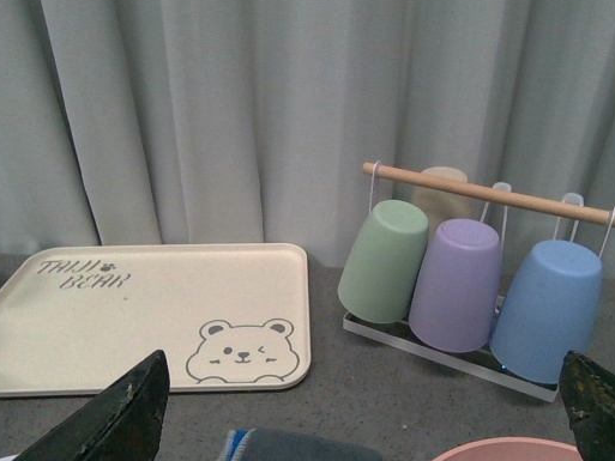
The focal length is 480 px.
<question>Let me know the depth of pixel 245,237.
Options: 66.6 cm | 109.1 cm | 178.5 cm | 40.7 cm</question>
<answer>66.6 cm</answer>
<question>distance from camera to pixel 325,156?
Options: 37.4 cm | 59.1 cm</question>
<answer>59.1 cm</answer>
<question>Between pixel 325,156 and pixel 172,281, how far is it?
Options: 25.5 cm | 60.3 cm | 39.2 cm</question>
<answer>25.5 cm</answer>
